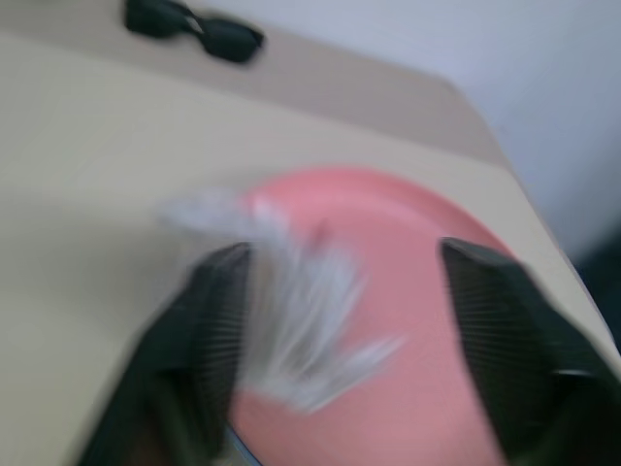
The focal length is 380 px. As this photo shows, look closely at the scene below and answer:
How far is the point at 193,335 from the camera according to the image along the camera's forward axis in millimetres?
63

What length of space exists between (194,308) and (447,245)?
6.4 cm

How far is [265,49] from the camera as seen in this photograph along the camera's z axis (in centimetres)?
43.2

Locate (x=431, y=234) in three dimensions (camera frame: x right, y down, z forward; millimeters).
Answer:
(88, 2, 271)

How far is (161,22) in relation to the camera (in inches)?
14.53

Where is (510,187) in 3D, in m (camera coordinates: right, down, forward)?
(0.206, -0.044, 0.383)

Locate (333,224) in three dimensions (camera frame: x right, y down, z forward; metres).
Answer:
(0.017, -0.005, 0.251)

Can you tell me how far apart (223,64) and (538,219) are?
33.7 cm

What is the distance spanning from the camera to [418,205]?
278 mm

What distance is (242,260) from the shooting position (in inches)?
3.63

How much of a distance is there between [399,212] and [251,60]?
0.797 ft

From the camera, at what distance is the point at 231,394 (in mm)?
77

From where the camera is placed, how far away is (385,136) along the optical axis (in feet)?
1.24

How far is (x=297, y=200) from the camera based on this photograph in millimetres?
246

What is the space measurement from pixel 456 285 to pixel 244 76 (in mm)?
340

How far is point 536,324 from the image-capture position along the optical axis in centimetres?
6.4
